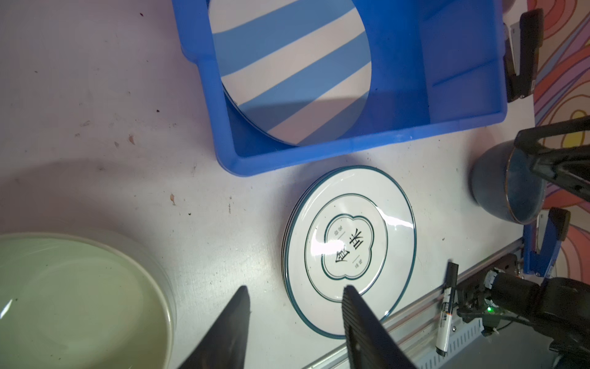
[request] Depth to the point at (88, 66), please. In inches, please. Digits only.
[reply] 7.2
[request] If you stretched a string from the point at (88, 66) straight to the point at (192, 179), how long would it be (inches)? Digits only.
[reply] 4.9
[request] In the actual world, the point at (287, 158) is how far from the point at (411, 265) (inches)? Digits only.
[reply] 10.4
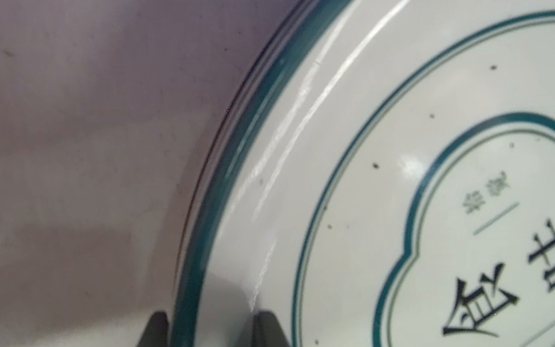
[request] Depth to the point at (408, 280), please. In inches, please. Digits only.
[reply] 4.8
[request] If you stretched a string from the point at (11, 15) straight to the point at (375, 199), how long would it be (inches)? Digits only.
[reply] 3.6
[request] In the actual world, the point at (110, 342) is how far from the point at (116, 240) (inches)? Digits only.
[reply] 1.1
